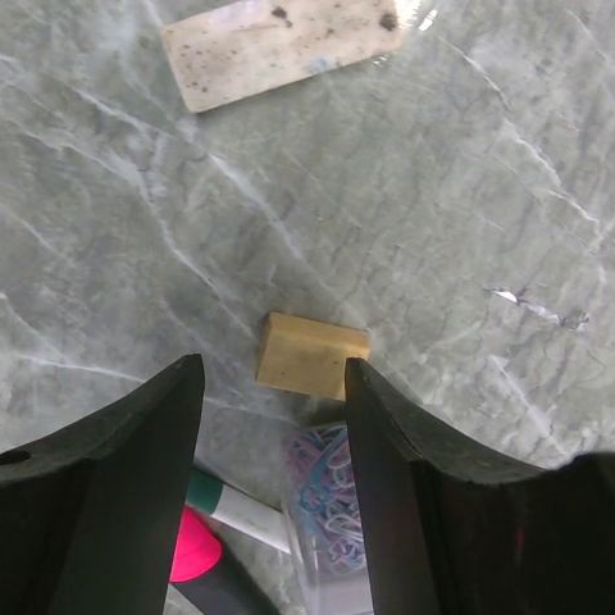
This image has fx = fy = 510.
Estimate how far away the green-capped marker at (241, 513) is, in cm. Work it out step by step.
Actual span ≈ 1.3 cm
Edges: (234, 528), (249, 497)
Span in pixels = √((249 − 234)² + (528 − 497)²) = 34 px
Distance = focal length × actual span / span in pixels = 510 × 1.3 / 34 = 19.5 cm
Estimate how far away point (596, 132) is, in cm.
14.2
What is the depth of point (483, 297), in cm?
16.6
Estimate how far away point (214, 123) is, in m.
0.136
